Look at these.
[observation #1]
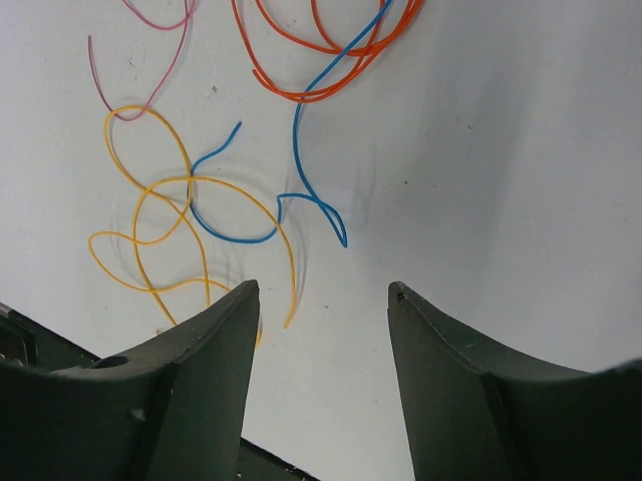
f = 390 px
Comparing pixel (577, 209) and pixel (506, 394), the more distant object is pixel (577, 209).
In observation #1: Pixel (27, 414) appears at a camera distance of 39 mm.
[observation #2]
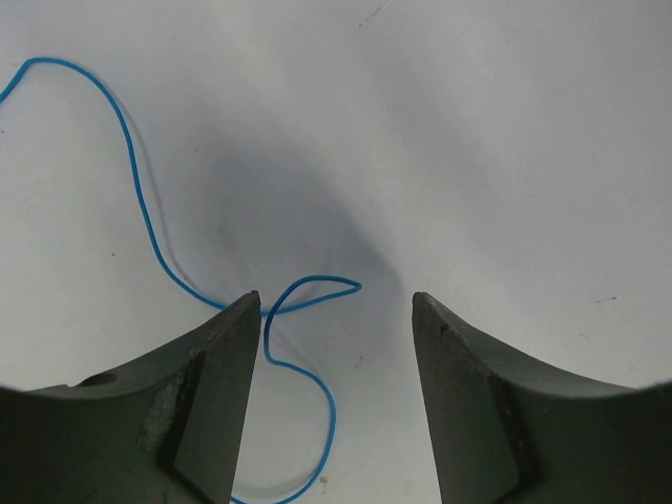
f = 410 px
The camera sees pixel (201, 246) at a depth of 169 mm.
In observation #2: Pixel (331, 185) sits 161 mm from the camera.
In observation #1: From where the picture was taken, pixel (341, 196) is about 213 mm away.
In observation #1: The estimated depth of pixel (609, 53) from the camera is 149 mm.
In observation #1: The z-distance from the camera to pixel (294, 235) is 232 mm.
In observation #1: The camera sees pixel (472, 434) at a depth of 63 mm.
